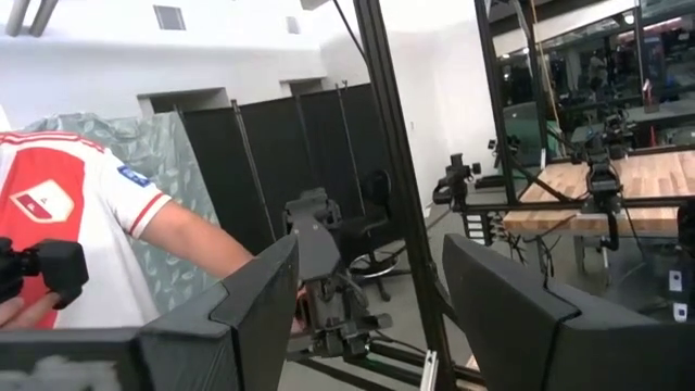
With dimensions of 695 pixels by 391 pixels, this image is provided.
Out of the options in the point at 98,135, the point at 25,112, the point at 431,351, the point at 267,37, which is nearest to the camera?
the point at 431,351

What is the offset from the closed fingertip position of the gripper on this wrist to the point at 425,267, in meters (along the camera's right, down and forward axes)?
(0.140, 0.121, 0.550)

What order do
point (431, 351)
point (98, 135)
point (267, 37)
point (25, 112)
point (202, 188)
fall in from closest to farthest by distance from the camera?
point (431, 351) → point (98, 135) → point (202, 188) → point (25, 112) → point (267, 37)

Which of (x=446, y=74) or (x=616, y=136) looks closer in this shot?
(x=616, y=136)

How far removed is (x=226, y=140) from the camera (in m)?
2.618

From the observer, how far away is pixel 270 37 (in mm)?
4323

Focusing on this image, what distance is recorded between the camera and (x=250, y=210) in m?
2.713

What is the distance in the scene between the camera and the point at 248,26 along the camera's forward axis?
162.92 inches

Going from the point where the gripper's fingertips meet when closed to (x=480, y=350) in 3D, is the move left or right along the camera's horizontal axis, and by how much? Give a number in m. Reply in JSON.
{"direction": "right", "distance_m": 0.022}

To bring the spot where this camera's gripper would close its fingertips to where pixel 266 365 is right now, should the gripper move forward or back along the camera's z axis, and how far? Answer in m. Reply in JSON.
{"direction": "back", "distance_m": 0.035}

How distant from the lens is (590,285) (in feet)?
7.189

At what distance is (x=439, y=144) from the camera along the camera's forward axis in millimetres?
4667

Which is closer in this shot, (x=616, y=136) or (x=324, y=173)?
(x=616, y=136)

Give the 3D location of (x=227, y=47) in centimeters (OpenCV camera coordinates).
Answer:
(-131.9, -164.4, 394.1)

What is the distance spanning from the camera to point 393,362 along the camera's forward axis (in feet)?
2.767

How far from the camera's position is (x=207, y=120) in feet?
8.293

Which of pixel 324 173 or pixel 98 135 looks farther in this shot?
pixel 324 173

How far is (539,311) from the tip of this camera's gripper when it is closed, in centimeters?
5.2

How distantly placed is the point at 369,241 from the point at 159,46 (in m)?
2.829

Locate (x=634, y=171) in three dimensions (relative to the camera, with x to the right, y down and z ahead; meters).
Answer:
(1.493, -0.115, 1.790)

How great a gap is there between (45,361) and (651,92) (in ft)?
16.486

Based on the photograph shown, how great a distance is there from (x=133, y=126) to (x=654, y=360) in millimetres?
2403

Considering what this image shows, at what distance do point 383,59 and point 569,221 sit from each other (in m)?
1.248

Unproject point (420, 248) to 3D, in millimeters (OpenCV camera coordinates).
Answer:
(142, 102, 656)

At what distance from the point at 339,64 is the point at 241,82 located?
1389 mm

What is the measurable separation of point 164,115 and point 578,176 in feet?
8.000

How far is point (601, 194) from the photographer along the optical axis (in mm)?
1338
